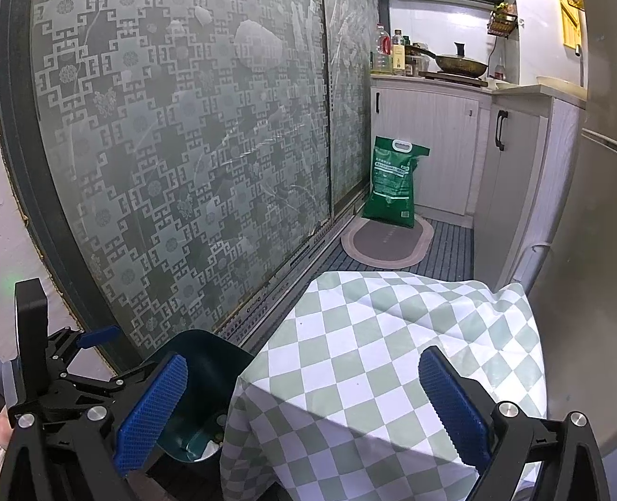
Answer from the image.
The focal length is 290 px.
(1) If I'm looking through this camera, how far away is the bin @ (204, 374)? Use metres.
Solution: The bin @ (204, 374) sits about 0.549 m away.
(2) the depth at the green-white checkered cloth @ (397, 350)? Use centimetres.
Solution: It's 26.5 cm away.
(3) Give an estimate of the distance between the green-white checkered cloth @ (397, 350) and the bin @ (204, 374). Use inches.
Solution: ~17.8 in
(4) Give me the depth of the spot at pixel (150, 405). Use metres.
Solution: I'd estimate 0.073 m.
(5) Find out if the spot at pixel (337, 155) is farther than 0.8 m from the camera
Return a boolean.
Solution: True
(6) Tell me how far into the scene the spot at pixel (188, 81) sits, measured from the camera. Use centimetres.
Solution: About 43.6 cm.
